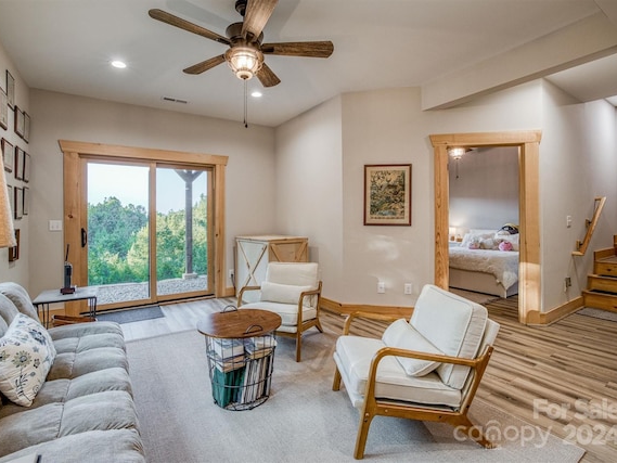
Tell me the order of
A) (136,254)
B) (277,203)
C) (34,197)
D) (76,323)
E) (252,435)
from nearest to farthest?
(252,435) → (76,323) → (34,197) → (136,254) → (277,203)

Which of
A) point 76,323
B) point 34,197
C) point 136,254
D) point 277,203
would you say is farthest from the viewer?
point 277,203

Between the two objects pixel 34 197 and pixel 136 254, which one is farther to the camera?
pixel 136 254

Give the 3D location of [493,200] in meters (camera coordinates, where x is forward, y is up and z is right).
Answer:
(7.23, 0.69, 4.07)

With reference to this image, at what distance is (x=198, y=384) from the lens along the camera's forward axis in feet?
8.16

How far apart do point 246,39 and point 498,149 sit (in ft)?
22.0

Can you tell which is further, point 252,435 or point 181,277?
point 181,277

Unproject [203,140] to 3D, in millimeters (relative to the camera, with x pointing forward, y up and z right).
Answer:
(4992, 1423, -1648)

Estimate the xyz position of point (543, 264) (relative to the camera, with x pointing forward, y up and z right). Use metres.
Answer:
(3.93, -0.39, 2.79)

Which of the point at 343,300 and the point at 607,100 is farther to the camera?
the point at 607,100

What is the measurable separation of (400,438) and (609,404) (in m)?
1.59

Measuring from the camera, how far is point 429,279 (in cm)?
406

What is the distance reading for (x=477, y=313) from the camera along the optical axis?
181cm

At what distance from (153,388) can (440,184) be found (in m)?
3.67

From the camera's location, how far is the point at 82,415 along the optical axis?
4.36 feet

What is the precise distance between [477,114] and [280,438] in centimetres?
397

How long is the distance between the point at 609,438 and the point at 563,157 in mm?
3438

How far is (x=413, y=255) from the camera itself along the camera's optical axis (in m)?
4.10

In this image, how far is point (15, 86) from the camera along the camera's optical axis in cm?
325

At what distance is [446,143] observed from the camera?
13.1ft

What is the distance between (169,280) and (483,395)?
424 cm

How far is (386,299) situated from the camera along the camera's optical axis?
4.18 m

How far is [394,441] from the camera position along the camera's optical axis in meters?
1.89
